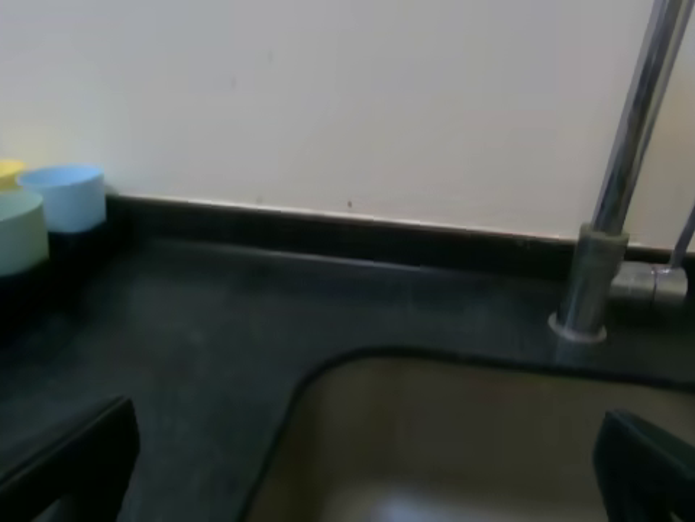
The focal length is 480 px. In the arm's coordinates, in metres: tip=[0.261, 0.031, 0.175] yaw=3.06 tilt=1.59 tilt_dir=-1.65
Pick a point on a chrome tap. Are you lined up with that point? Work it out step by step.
Chrome tap: pixel (629, 173)
Spot straight below the gripper: below the picture
Error right in the picture ≈ 0.187 m
Error up in the picture ≈ 0.276 m
Picture right, in the arm's axes = (cos(yaw), sin(yaw)) = (cos(3.06), sin(3.06)) = (-0.997, 0.082)
Picture up, in the arm's axes = (-sin(yaw), cos(yaw)) = (-0.082, -0.997)
Move = error right × picture right + error up × picture up = 0.187 × (-0.997, 0.082) + 0.276 × (-0.082, -0.997) = (-0.209, -0.260) m
Target = tip + move = (0.261, 0.031) + (-0.209, -0.260) = (0.052, -0.229) m
Distance to move = √((-0.209)² + (-0.260)²) = 0.334 m
Lined up (within 0.02 m)? 0.334 ≥ 0.02, so no
